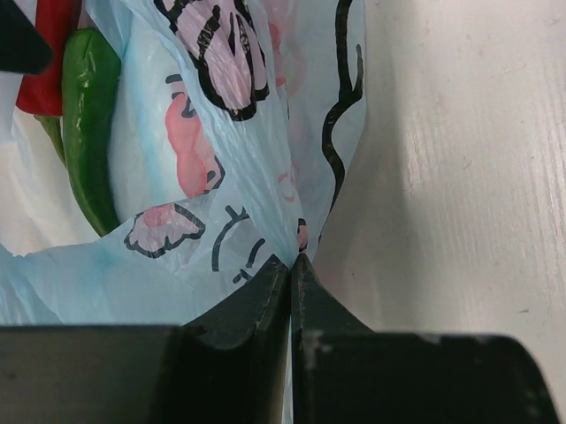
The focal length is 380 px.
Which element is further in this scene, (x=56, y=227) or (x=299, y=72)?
(x=56, y=227)

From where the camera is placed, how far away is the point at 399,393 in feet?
0.096

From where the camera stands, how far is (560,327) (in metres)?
0.165

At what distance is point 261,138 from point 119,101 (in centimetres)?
17.3

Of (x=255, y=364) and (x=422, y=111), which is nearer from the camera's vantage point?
(x=255, y=364)

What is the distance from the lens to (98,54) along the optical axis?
0.251 metres

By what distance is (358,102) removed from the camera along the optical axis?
0.629 feet

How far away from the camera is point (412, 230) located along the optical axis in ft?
0.626

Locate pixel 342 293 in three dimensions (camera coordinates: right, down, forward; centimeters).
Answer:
(3.4, 4.6, 21.5)

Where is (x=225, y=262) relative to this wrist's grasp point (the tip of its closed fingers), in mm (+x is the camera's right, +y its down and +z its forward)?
(-27, 3, 13)

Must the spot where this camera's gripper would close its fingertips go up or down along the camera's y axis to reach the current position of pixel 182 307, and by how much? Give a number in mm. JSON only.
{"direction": "down", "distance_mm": 25}

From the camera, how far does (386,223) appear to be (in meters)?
0.197

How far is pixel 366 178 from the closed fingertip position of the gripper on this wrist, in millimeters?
73

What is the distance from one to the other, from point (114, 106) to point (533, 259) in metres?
0.272

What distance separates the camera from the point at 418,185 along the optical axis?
0.611 feet

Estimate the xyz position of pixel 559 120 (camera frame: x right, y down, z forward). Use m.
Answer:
(0.117, -0.039, 0.154)

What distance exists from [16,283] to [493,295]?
0.231 metres

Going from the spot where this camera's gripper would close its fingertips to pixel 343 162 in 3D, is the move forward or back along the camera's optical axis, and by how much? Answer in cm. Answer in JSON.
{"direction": "forward", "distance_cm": 4.8}

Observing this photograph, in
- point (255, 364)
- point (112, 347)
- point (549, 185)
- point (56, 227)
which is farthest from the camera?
point (56, 227)

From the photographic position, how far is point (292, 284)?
119 millimetres

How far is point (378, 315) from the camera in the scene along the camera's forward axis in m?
0.207

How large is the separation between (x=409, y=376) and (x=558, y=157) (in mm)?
170

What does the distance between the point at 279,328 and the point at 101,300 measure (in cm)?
11.8

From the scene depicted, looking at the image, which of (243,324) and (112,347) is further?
(243,324)

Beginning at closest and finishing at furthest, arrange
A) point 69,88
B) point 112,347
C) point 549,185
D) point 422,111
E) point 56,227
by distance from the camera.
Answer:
point 112,347 → point 549,185 → point 422,111 → point 69,88 → point 56,227

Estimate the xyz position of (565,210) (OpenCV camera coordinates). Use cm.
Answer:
(12.3, -0.1, 15.8)

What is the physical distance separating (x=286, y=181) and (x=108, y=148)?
191 millimetres
